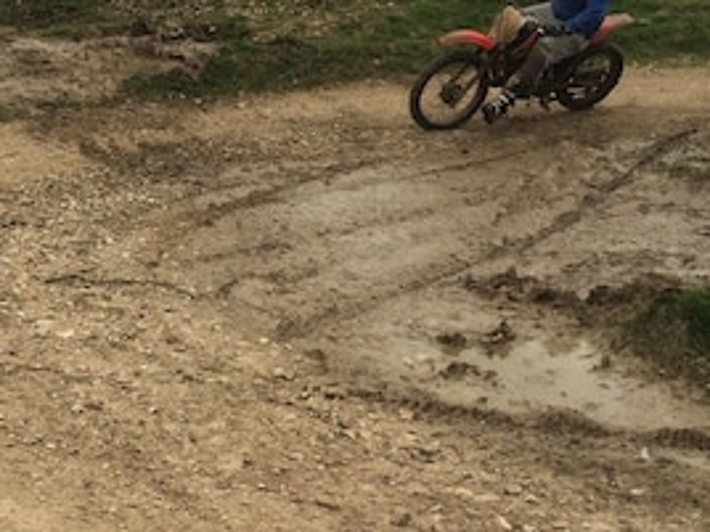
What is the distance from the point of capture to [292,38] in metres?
12.8

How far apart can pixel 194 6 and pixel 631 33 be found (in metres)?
4.99

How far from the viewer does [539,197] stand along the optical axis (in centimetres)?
891

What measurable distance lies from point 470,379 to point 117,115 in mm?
6067

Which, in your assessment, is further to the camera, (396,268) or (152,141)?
(152,141)

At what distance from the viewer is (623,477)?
17.1 ft

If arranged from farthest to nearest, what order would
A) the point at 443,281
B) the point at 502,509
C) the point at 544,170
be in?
the point at 544,170 → the point at 443,281 → the point at 502,509

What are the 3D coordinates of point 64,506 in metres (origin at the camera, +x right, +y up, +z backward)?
(-1.14, -0.95, -4.72)

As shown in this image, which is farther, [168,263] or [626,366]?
[168,263]

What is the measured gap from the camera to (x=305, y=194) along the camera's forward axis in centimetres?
905

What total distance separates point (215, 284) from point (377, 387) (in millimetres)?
1704

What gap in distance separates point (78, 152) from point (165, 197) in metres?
1.48

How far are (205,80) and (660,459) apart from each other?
25.5 feet

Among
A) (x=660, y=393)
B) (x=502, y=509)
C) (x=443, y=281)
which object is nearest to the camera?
(x=502, y=509)

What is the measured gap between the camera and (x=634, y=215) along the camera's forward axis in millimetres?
8428

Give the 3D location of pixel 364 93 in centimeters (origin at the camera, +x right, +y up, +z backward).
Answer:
(9, 174, -1217)

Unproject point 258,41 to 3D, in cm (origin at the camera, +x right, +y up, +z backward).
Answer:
(-103, 240, -1272)

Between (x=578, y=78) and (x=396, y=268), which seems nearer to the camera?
(x=396, y=268)

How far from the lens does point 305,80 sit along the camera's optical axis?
40.6 ft

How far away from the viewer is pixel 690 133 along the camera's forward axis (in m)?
10.1

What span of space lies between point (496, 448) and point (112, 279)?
2957 millimetres

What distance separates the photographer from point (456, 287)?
7367 mm

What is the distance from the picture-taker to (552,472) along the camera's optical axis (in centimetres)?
526
